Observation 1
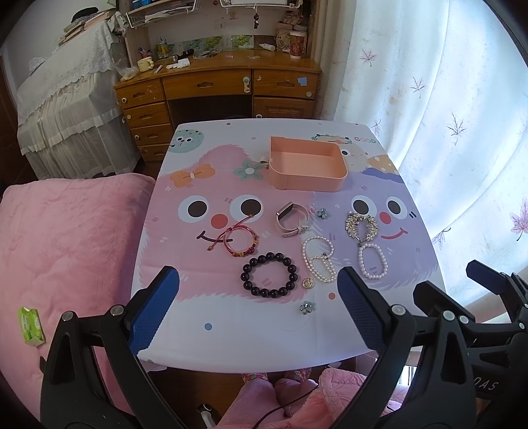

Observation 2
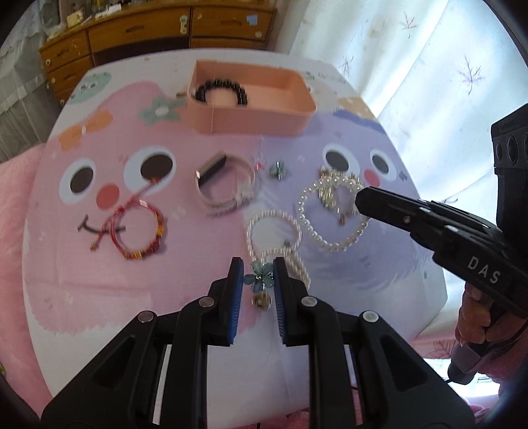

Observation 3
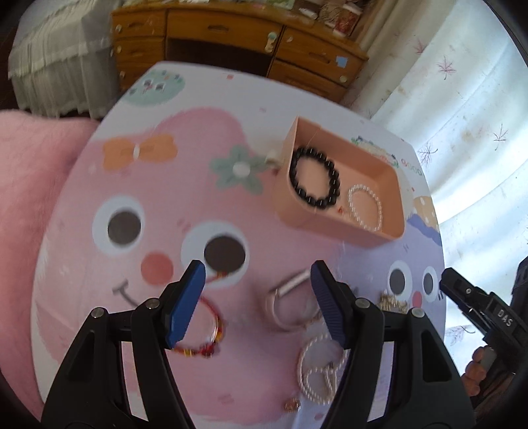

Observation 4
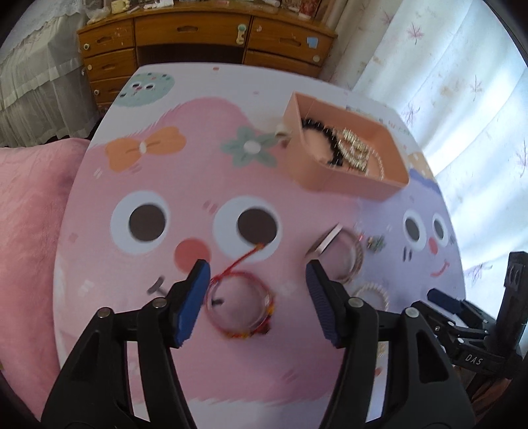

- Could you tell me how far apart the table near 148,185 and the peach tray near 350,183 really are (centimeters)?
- 23.0 cm.
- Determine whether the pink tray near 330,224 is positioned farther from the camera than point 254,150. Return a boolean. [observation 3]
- False
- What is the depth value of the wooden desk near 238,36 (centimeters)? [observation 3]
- 59.1 cm.
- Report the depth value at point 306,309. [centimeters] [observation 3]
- 19.3 cm.
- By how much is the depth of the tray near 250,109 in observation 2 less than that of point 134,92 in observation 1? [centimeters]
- 66.6 cm.
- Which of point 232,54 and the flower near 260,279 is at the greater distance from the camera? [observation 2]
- Point 232,54.
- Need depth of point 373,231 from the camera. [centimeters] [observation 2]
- 24.8 cm.
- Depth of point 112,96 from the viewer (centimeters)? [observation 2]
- 25.4 cm.
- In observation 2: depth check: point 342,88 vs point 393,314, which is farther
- Point 342,88.
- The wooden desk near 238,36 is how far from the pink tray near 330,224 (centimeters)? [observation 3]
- 81.2 cm.
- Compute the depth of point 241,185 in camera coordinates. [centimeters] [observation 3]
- 23.7 cm.
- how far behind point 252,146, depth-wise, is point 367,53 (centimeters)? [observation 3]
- 31.5 cm.
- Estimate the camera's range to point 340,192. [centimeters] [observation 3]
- 27.0 cm.
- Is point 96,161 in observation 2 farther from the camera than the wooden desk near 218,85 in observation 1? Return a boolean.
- False
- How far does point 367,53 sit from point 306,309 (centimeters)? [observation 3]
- 94.9 cm.
